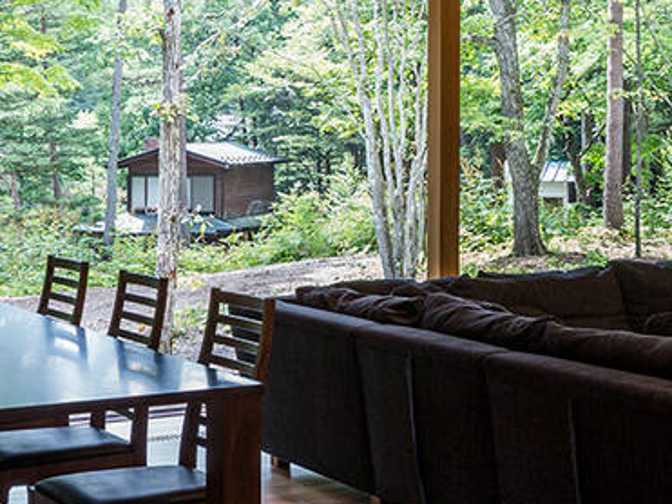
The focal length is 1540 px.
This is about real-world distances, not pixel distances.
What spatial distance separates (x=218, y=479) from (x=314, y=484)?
2.19m

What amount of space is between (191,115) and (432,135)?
6.38 ft

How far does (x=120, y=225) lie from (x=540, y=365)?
472cm

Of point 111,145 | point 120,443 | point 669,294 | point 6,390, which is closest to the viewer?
point 6,390

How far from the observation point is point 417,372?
181 inches

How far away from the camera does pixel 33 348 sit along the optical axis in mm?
4060

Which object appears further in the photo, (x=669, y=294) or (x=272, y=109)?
(x=272, y=109)

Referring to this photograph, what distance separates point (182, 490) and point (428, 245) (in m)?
4.18

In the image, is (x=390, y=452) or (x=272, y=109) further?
(x=272, y=109)

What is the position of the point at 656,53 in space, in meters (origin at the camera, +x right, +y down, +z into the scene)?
(1.85, -1.15, 8.80)

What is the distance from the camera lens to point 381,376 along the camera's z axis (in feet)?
15.8

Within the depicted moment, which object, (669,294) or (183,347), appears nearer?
(669,294)

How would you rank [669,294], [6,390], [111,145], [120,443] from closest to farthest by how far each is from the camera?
[6,390] < [120,443] < [669,294] < [111,145]

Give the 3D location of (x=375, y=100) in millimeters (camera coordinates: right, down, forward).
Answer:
(242, -901, 9161)

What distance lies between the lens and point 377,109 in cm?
916

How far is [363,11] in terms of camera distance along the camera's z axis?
9227 mm

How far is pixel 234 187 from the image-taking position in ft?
29.5

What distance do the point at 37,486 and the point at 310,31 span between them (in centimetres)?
588

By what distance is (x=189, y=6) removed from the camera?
8943 mm

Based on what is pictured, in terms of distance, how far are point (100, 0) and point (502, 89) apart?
91.6 inches

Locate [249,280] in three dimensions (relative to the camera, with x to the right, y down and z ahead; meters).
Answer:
(-0.50, 0.16, 8.94)

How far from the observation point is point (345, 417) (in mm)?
5104

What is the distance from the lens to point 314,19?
30.5 feet
